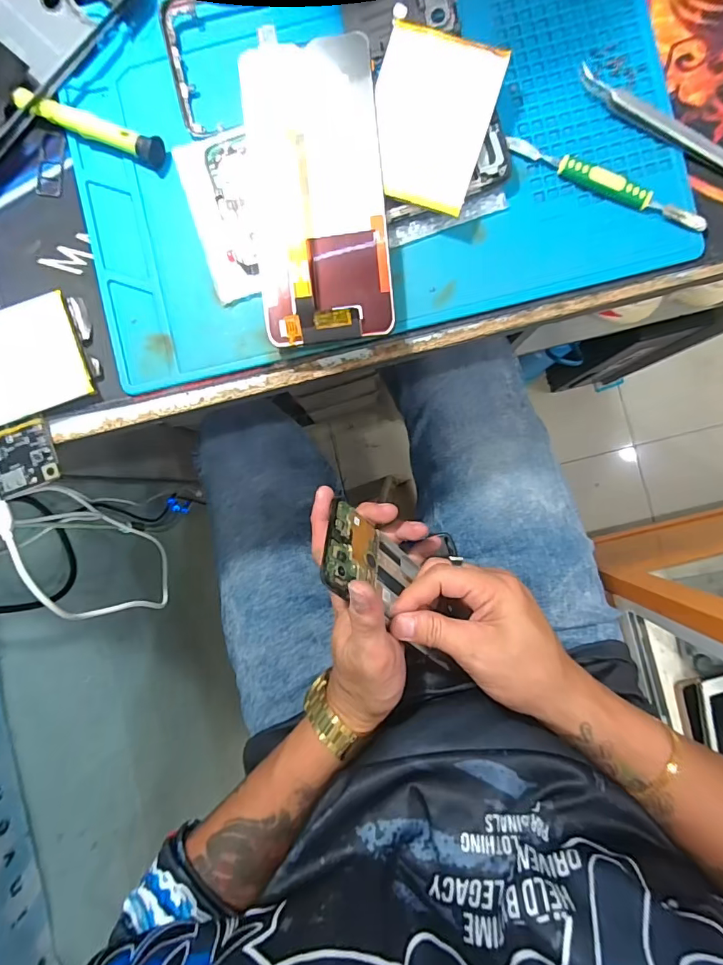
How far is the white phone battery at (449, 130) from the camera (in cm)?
25.1
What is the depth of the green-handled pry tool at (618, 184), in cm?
26.2
